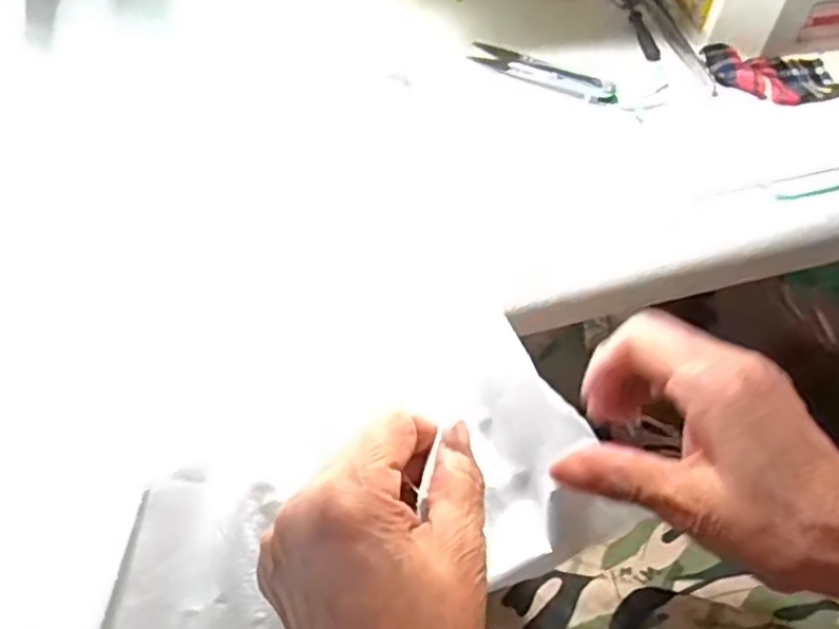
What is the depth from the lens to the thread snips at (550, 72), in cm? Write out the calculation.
Edge pixels: (471, 54), (617, 101)
True span across the line of sight ≈ 9.7 cm
Span in pixels = √((617 − 471)² + (101 − 54)²) = 153 px
Focal length ≈ 720 px
Distance from the camera = focal length × true span / span in pixels = 720 × 9.7 / 153 = 45.6 cm
